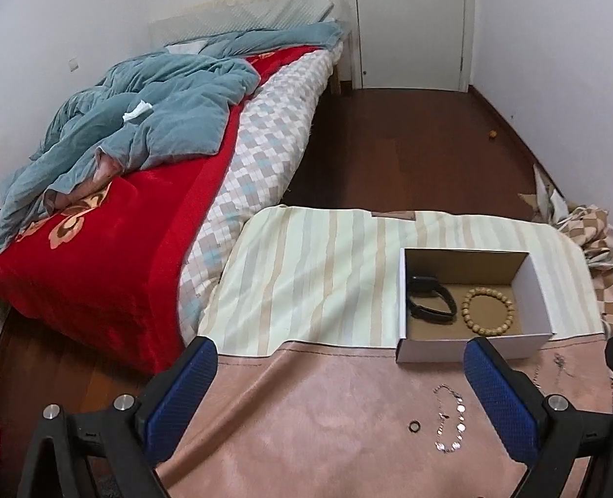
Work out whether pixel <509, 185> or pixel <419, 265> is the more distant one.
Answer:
pixel <509, 185>
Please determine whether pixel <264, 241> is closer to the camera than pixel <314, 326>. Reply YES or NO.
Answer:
NO
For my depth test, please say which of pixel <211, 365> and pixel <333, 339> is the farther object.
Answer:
pixel <333, 339>
